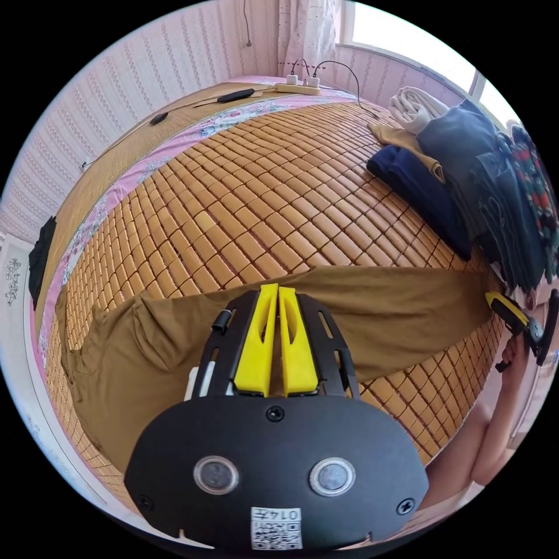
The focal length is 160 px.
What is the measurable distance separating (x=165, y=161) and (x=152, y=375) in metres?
0.426

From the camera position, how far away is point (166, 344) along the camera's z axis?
0.525 feet

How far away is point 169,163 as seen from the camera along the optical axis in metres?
0.249

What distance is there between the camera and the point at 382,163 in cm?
18.8

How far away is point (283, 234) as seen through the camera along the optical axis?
19.2cm

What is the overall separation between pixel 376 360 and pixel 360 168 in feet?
0.986

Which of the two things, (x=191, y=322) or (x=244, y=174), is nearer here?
(x=191, y=322)

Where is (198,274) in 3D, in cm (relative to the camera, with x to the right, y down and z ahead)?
(-9.9, -1.3, 18.2)

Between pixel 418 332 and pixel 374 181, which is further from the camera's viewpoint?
pixel 374 181

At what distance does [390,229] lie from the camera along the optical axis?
0.194 m

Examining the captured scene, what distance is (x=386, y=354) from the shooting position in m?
0.153

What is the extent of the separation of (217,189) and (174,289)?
160mm

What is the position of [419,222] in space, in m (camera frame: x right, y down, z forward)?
(0.226, -0.102, 0.198)

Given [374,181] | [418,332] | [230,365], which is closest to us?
[230,365]

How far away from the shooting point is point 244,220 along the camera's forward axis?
199mm

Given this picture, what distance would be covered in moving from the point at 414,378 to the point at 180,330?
11.50 inches

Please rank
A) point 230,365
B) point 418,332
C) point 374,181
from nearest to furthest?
1. point 230,365
2. point 418,332
3. point 374,181

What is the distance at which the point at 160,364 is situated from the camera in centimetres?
15.5

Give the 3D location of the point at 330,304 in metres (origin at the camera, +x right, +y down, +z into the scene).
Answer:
(0.053, 0.020, 0.170)

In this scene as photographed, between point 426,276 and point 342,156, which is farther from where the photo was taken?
point 342,156

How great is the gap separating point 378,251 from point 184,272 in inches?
9.70

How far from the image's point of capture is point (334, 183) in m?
0.214

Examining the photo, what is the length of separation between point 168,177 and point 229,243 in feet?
0.761
